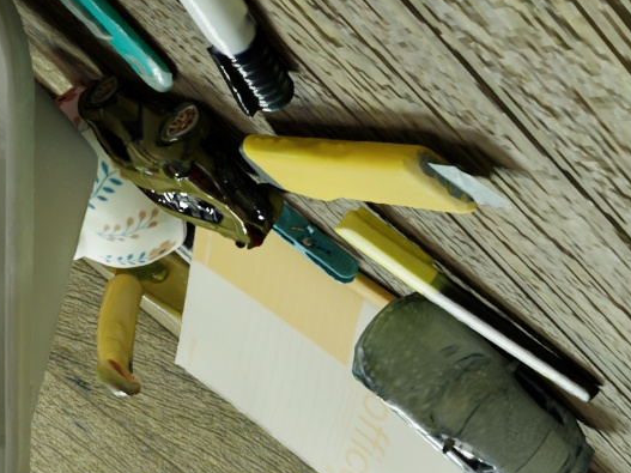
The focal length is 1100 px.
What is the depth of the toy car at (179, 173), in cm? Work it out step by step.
Edge pixels: (86, 84), (263, 242)
Actual size: about 11.8 cm
Apparent size = sqrt((263 - 86)^2 + (242 - 84)^2) = 237 px
Depth = focal length * actual size / apparent size = 1100 * 11.8 / 237 = 54.8 cm
